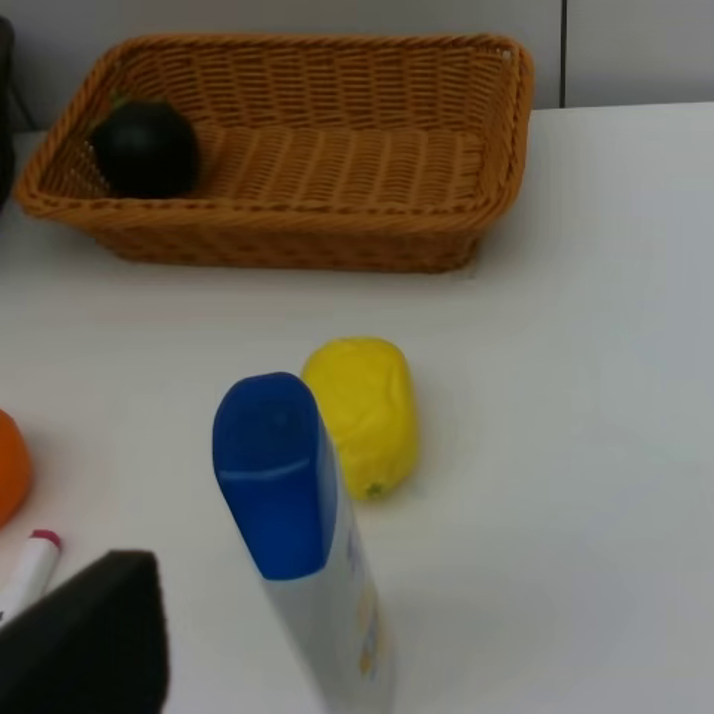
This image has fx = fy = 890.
Operator: In the image, should the tan basket seen at [359, 152] move up or down to reach the lemon?
Robot: down
Operator: In camera terms, the target is the lemon seen at [359, 375]: what left/right, up/down and forward/back move should the blue-capped bottle seen at [272, 449] make to get there? Use centimeters. Positive means right and down and forward.
Robot: [+0, -2, +18]
Operator: To end up at the blue-capped bottle, does the tan basket seen at [359, 152] have to move farther from the camera or closer to it?
Robot: closer
